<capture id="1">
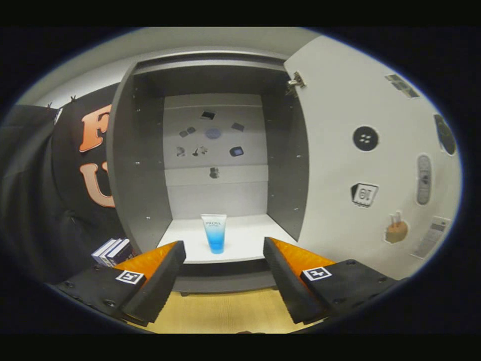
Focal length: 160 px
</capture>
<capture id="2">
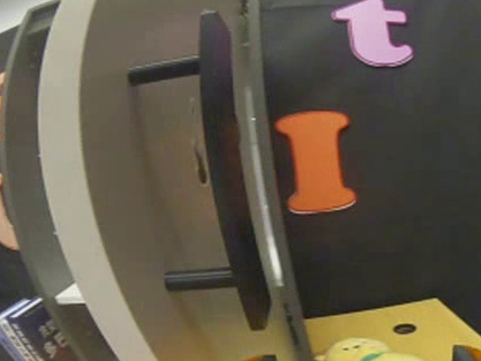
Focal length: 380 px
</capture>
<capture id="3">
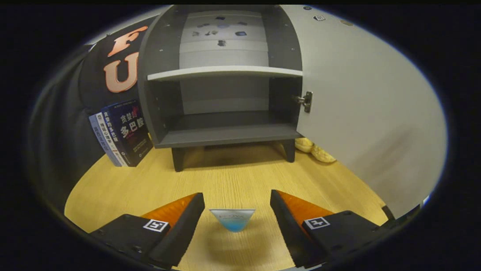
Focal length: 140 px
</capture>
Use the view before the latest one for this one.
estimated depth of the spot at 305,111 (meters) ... 1.047
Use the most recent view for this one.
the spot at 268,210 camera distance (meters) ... 0.253
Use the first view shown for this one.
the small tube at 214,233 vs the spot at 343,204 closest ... spot at 343,204
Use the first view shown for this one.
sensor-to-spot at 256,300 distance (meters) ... 0.456
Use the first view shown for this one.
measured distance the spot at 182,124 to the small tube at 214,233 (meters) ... 0.439
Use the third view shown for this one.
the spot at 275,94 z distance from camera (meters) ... 0.516
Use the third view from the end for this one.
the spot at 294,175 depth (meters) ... 0.405
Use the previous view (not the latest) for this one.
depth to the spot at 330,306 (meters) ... 1.092
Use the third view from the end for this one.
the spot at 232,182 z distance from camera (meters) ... 0.606
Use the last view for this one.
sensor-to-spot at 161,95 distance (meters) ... 0.359
